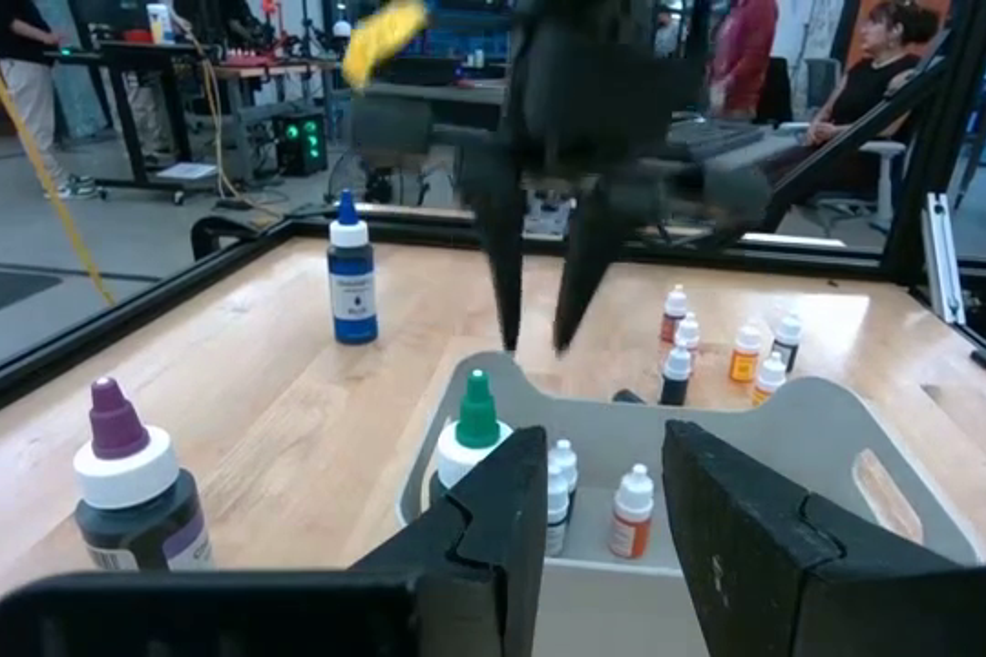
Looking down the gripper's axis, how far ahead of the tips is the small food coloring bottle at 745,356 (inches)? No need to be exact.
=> About 12 in
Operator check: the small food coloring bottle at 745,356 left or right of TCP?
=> Right
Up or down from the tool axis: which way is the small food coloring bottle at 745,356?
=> Down
